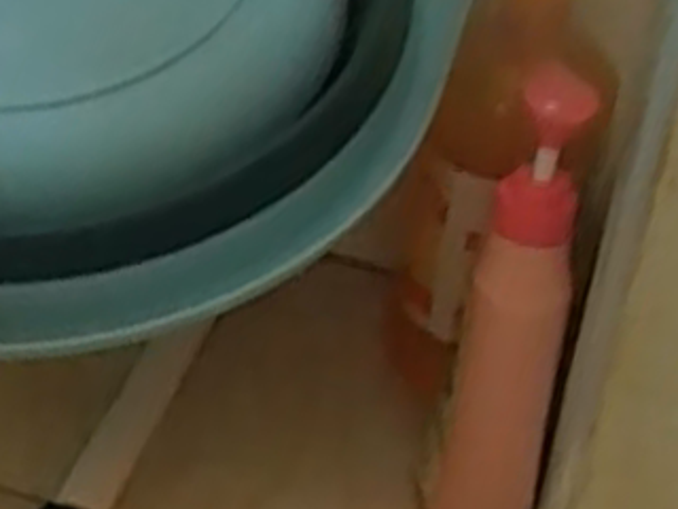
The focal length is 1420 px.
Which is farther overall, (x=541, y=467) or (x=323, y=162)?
(x=541, y=467)

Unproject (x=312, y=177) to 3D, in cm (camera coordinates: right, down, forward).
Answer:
(-1.1, -3.2, 59.0)

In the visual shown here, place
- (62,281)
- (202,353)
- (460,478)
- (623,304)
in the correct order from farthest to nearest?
(202,353) → (460,478) → (623,304) → (62,281)

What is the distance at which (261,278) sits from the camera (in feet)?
1.87

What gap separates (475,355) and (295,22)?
16.8 cm

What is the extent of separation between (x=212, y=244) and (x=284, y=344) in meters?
0.29

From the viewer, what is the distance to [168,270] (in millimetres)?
559

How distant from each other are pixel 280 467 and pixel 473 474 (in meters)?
0.11

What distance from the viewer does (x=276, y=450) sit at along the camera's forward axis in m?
0.73

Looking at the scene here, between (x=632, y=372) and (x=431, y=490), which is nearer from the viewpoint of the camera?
(x=632, y=372)

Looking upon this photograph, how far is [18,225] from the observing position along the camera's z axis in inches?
21.50

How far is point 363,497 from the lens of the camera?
2.318 ft

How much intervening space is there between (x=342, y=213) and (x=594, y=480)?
17.9 cm

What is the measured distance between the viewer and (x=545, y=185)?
0.64 m

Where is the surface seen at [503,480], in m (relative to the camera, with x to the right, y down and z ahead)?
(0.077, 0.106, 0.669)

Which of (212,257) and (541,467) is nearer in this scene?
(212,257)

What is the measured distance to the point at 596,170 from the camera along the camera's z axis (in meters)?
0.61

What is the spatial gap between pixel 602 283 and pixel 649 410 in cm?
6.5

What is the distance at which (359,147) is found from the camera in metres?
0.60

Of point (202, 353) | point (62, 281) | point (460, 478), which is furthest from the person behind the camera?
point (202, 353)

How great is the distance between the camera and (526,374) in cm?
64.0

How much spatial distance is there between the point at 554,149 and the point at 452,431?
0.14m

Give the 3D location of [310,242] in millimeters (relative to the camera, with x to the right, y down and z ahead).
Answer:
(-12, -5, 577)
